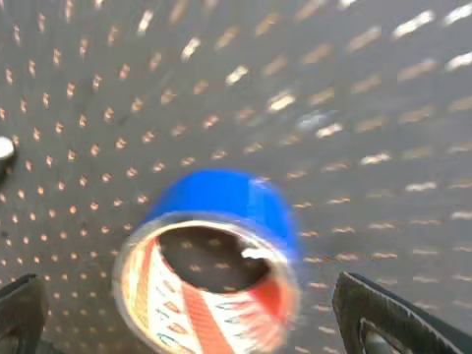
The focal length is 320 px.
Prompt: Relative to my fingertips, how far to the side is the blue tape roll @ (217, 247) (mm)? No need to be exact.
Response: 15mm right

